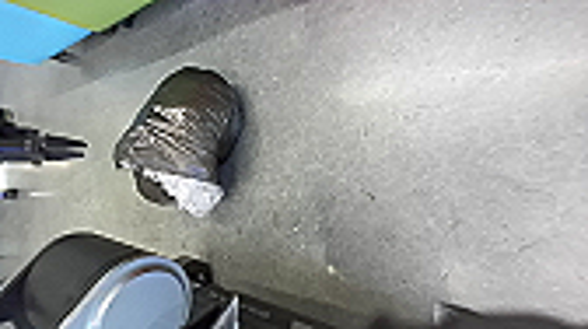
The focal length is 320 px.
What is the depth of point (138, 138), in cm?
65.9
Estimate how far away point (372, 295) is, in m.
0.602
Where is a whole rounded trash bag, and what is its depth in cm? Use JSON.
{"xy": [180, 138], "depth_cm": 66.8}
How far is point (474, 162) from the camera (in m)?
0.525
